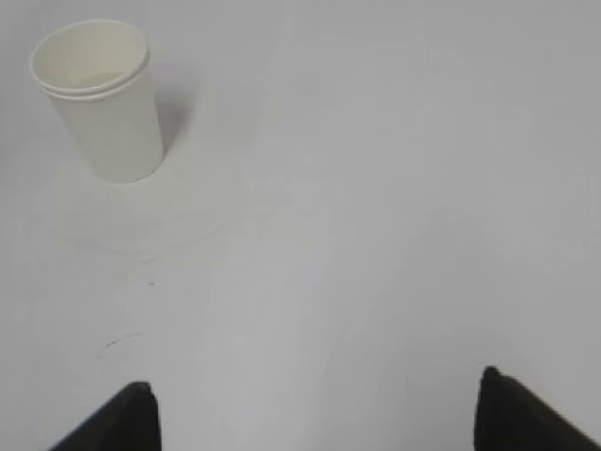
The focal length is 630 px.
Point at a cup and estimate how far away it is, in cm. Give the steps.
Location: (88, 65)
Opposite edges: (66, 125), (148, 72)
Apparent size = √((148 − 66)² + (125 − 72)²) = 98 px
True size ≈ 6.1 cm
Distance from the camera = focal length × true size / apparent size = 630 × 6.1 / 98 = 39.2 cm
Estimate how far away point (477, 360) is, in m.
0.370
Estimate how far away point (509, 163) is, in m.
0.460
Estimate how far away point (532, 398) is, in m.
0.109
